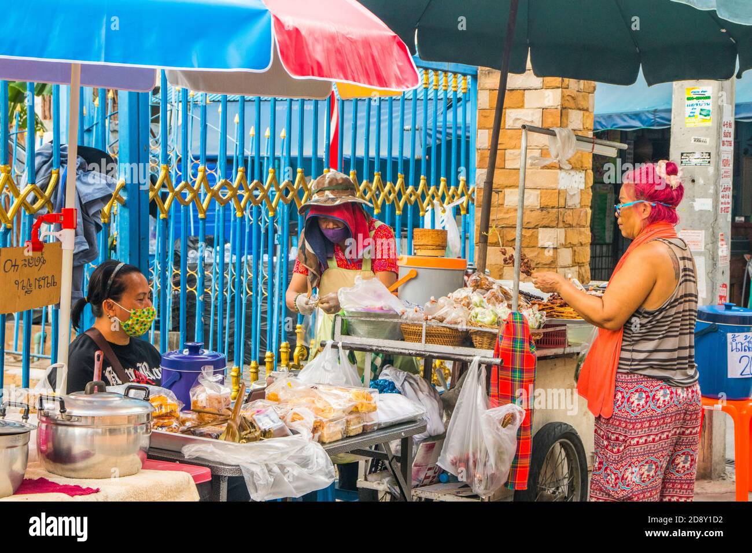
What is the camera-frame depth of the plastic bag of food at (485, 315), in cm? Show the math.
Edges: (469, 317), (498, 317)
Physical size across the view ≈ 14.3 cm
Size in the image = 498 − 469 = 29 px
Focal length ≈ 900 px
Depth = focal length × physical size ÷ size in the image = 900 × 14.3 ÷ 29 = 443.8 cm
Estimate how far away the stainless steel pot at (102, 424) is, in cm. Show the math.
Edges: (36, 430), (151, 430)
Physical size across the view ≈ 34.0 cm
Size in the image = 151 − 36 = 115 px
Depth = focal length × physical size ÷ size in the image = 900 × 34.0 ÷ 115 = 266.1 cm
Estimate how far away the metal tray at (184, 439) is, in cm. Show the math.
Edges: (151, 431), (215, 440)
Physical size across the view ≈ 22.7 cm
Size in the image = √((215 − 151)² + (440 − 431)²) = 65 px
Depth = focal length × physical size ÷ size in the image = 900 × 22.7 ÷ 65 = 314.3 cm
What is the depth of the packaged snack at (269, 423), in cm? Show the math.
Edges: (252, 415), (291, 435)
Physical size across the view ≈ 15.8 cm
Size in the image = √((291 − 252)² + (435 − 415)²) = 44 px
Depth = focal length × physical size ÷ size in the image = 900 × 15.8 ÷ 44 = 323.2 cm
